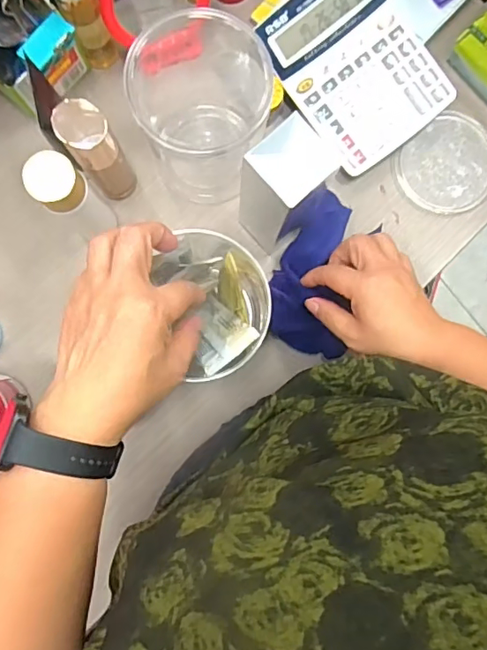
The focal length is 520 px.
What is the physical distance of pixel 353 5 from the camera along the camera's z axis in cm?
51.2

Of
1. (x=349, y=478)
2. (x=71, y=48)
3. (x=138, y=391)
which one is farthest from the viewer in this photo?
(x=71, y=48)

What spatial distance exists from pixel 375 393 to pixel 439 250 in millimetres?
239

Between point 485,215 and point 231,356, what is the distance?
13.21 inches

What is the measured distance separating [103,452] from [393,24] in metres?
0.492

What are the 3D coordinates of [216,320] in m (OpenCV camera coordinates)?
(-0.024, -0.004, 0.455)

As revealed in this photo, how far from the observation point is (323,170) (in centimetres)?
35.9

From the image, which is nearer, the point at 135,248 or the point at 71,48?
the point at 135,248

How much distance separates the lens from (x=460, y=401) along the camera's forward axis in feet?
1.168

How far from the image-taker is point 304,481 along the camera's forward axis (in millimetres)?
243

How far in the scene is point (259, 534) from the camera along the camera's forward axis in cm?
22.4

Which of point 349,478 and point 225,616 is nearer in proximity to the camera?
point 225,616

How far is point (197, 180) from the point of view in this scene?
1.772ft

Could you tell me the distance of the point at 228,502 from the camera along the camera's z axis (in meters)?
0.249

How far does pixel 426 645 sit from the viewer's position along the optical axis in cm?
17.4

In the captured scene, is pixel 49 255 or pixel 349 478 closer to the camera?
pixel 349 478

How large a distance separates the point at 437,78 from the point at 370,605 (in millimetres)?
504

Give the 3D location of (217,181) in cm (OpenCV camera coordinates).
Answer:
(-2.7, -15.0, 53.9)

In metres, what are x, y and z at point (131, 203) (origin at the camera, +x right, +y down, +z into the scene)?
(-0.115, -0.125, 0.534)

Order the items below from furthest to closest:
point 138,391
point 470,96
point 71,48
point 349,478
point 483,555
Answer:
point 470,96 → point 71,48 → point 138,391 → point 349,478 → point 483,555

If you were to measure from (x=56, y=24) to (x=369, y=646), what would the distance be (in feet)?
1.662

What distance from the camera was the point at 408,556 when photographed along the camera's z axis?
19.6 centimetres

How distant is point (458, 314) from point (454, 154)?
930 mm
